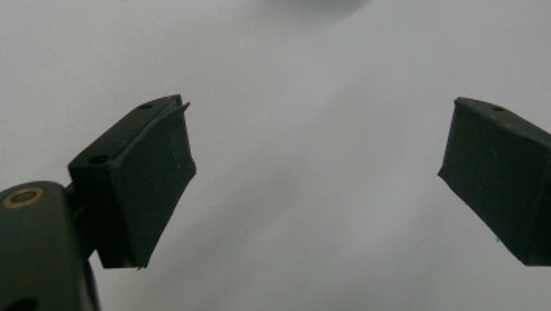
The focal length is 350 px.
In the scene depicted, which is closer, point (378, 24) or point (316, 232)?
point (316, 232)

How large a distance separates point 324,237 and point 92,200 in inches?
3.73

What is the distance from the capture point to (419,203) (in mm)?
150

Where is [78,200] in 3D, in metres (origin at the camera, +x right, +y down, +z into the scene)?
(-0.041, 0.009, 0.074)

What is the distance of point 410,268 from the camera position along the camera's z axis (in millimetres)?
142

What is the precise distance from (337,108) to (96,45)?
11.8cm

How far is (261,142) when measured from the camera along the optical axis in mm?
155

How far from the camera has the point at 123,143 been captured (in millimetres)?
78

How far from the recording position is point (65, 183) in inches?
5.69

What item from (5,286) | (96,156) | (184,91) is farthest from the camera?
(184,91)

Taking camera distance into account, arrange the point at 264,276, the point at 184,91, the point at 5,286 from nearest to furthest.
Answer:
the point at 5,286, the point at 264,276, the point at 184,91

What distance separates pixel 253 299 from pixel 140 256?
6.8cm

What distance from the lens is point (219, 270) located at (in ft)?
0.45

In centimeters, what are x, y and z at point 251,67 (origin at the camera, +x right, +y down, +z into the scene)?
(-1.1, -4.3, 16.7)

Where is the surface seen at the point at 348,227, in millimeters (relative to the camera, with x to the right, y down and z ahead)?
(31, 31, 146)

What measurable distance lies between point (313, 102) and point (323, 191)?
0.140 ft

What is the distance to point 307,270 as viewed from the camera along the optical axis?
139 millimetres

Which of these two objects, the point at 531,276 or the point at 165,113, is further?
the point at 531,276

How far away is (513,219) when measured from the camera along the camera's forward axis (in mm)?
78

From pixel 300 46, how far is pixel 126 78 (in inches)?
3.31

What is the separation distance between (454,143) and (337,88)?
7.7 centimetres

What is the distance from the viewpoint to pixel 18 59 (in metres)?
0.16

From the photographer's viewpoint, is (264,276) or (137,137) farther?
(264,276)
